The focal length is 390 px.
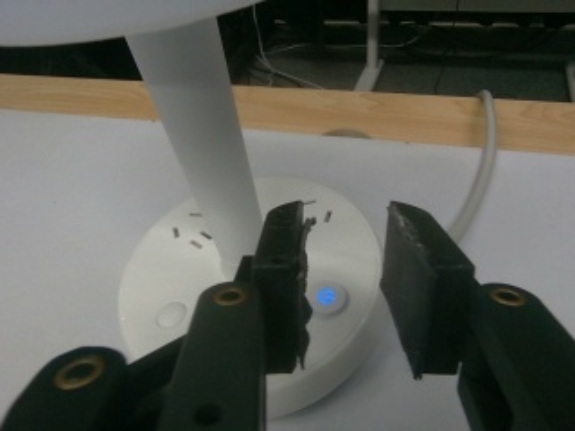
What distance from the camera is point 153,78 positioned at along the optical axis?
0.348 feet

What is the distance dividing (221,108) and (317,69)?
66.16 inches

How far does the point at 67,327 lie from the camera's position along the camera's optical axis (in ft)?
0.647

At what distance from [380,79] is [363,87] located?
14.6cm

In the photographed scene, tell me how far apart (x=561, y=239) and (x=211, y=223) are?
0.176 metres

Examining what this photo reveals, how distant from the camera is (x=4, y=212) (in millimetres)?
267

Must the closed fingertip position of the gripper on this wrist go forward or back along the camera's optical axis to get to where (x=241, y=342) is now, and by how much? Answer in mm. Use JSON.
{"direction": "back", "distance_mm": 52}

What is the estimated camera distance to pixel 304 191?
0.657 feet

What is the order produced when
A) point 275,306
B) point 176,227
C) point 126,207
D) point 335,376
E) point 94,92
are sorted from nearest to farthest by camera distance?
point 275,306 < point 335,376 < point 176,227 < point 126,207 < point 94,92

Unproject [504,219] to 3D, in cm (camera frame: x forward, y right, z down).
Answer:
(20.8, 11.9, 0.2)

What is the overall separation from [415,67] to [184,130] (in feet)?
5.862

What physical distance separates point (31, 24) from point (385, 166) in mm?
214

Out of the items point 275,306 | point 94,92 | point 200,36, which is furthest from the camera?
point 94,92

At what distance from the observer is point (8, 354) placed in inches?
7.53

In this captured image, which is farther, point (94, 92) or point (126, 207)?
point (94, 92)

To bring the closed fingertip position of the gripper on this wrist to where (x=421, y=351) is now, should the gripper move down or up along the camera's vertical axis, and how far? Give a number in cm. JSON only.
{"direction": "down", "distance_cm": 2.1}

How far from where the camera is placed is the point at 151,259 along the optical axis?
18.2cm

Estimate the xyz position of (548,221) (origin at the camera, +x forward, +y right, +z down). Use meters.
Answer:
(0.203, 0.141, 0.003)

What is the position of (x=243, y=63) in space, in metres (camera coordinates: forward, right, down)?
(1.702, -0.189, -0.659)

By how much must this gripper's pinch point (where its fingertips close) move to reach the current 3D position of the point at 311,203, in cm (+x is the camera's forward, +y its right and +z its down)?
(8.2, -0.2, -1.2)

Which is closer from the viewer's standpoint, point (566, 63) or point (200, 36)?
point (200, 36)

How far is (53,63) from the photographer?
1.340 m

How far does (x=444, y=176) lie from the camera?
0.237 metres

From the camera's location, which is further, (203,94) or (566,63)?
(566,63)

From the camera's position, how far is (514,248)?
19.4cm

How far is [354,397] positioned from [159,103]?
0.426 feet

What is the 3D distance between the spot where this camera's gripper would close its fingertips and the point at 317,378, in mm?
58
